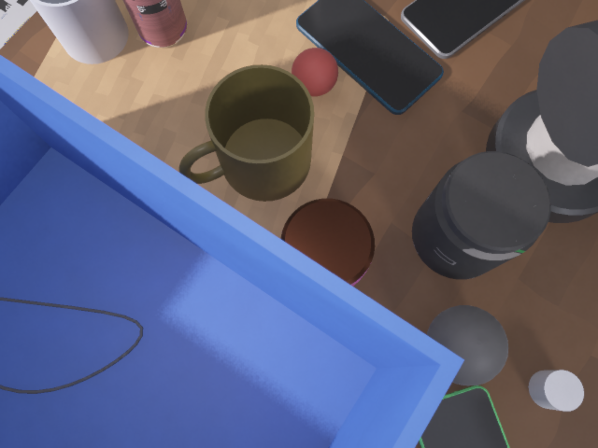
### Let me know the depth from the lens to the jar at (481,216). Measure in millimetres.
394 millimeters

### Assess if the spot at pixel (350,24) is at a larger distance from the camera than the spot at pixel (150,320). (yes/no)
Yes

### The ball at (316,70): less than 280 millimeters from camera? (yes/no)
No

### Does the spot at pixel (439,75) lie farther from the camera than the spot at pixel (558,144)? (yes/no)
Yes

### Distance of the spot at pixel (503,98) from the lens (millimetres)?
547 millimeters

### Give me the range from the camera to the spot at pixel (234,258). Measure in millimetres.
396 millimeters

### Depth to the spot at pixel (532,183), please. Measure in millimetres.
401 millimeters

